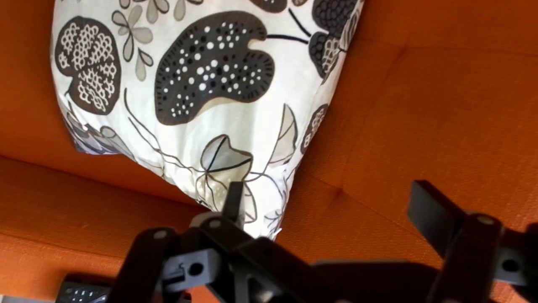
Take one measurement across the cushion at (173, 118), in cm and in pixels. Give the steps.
Real span ≈ 37.0 cm
Edge pixels: (64, 118), (322, 118)
Span in pixels = 322 − 64 = 258 px
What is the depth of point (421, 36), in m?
0.332
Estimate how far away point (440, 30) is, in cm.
31.6
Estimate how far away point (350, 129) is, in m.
0.384
